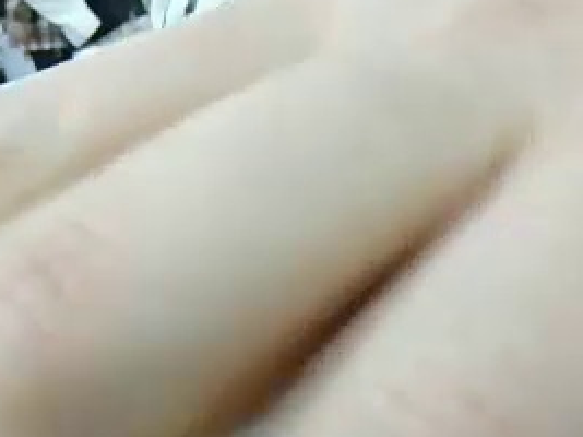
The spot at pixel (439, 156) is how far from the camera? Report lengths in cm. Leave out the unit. 6
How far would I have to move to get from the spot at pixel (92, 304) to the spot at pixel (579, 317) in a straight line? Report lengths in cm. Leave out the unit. 4
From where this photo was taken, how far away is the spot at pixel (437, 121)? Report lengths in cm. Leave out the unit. 6
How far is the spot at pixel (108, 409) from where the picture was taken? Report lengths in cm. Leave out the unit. 5
